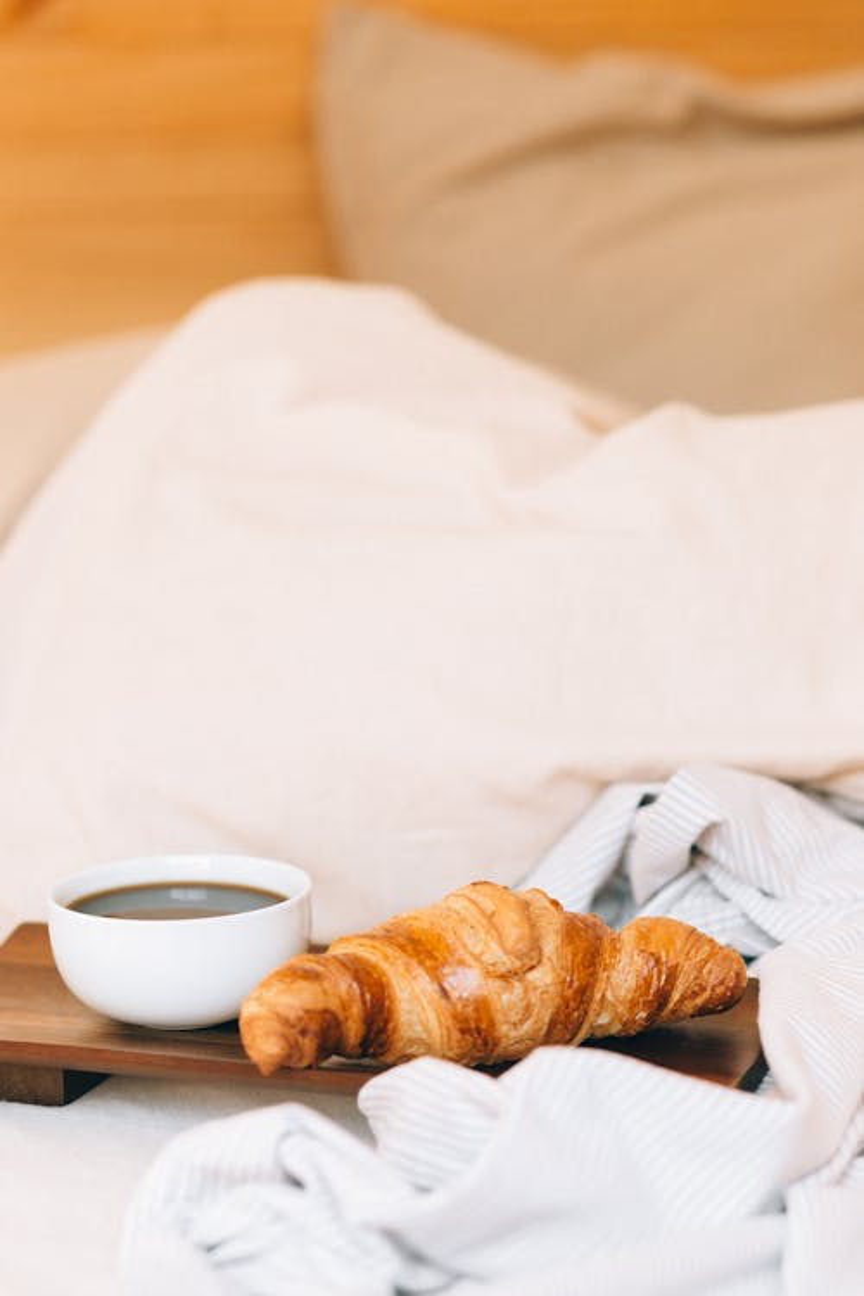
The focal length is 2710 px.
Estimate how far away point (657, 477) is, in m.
1.176
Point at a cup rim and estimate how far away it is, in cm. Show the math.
Location: (170, 861)
Edges: (49, 895), (308, 878)
Size in pixels = √((308 − 49)² + (895 − 878)²) = 260 px
Physical size ≈ 9.6 cm
Distance = focal length × physical size ÷ size in pixels = 2710 × 9.6 ÷ 260 = 100.1 cm
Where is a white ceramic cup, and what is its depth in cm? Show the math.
Location: (177, 947)
Edges: (56, 961), (308, 920)
Size in pixels = √((308 − 56)² + (961 − 920)²) = 255 px
Physical size ≈ 8.9 cm
Distance = focal length × physical size ÷ size in pixels = 2710 × 8.9 ÷ 255 = 94.6 cm
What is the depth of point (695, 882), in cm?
109.8
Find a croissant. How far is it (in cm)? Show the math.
Location: (486, 982)
Edges: (241, 1013), (738, 958)
Size in pixels = √((738 − 241)² + (1013 − 958)²) = 500 px
Physical size ≈ 17.1 cm
Distance = focal length × physical size ÷ size in pixels = 2710 × 17.1 ÷ 500 = 92.7 cm
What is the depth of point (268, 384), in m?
1.310
